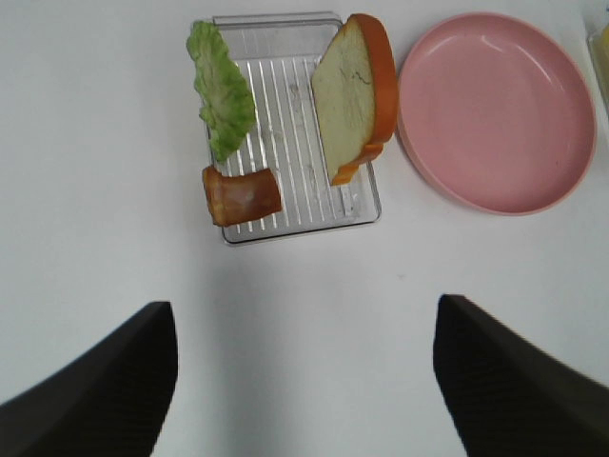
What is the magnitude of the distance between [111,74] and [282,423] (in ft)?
1.088

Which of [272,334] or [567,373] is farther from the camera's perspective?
[272,334]

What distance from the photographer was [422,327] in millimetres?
429

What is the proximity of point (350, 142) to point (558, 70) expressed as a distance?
272 millimetres

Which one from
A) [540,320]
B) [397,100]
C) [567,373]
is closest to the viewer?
[567,373]

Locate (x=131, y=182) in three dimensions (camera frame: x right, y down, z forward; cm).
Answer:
(-14.5, -2.2, 40.1)

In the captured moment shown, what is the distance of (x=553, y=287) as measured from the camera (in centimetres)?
46.5

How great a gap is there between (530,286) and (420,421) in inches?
6.64

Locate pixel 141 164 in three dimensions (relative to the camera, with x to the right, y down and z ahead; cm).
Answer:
(-13.9, -3.7, 40.6)

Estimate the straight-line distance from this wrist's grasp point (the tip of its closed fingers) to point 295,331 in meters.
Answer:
0.294

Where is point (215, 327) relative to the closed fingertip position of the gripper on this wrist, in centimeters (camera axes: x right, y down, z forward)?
(-7.2, 6.7, 27.1)

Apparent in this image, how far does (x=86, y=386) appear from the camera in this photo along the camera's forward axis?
79 millimetres

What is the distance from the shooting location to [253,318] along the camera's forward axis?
1.310 feet

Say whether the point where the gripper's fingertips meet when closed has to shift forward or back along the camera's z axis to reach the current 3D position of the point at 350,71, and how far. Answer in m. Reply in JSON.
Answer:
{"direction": "forward", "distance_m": 0.230}

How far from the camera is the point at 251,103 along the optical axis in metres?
0.434

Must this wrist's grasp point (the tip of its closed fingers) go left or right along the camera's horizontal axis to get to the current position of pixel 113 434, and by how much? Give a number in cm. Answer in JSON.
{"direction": "left", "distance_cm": 3.3}

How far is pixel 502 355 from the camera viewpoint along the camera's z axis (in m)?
0.087

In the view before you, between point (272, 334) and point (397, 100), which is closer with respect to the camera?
point (397, 100)

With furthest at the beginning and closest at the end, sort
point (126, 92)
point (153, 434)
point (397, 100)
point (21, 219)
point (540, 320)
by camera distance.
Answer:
1. point (540, 320)
2. point (126, 92)
3. point (21, 219)
4. point (397, 100)
5. point (153, 434)

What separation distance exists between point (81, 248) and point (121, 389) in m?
0.328

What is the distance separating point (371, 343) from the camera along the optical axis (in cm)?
41.6

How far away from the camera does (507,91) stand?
0.492 metres

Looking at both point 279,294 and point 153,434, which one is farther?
point 279,294

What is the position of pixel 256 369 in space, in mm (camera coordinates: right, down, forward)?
(-38, 135, 392)

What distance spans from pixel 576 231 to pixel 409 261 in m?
0.185

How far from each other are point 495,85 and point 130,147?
36.6 cm

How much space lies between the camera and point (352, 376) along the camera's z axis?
0.407m
